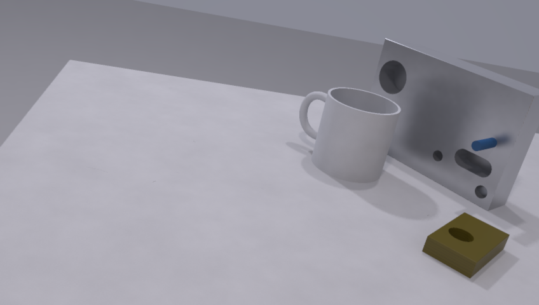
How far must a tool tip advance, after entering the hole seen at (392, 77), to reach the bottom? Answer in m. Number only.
0.031
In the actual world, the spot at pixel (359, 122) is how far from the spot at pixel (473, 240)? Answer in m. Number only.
0.169
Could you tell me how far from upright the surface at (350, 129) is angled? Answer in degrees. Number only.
0
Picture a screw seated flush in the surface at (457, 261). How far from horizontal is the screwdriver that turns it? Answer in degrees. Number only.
0
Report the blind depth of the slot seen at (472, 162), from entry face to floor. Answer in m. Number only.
0.027
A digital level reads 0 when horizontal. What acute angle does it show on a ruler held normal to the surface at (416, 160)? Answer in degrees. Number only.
0
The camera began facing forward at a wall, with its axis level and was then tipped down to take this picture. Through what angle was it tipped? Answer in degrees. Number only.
23
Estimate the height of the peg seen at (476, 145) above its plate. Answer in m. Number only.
0.034
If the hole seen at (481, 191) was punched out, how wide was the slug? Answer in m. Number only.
0.015
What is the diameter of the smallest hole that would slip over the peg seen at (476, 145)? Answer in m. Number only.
0.011
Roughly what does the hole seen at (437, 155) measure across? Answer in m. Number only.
0.014
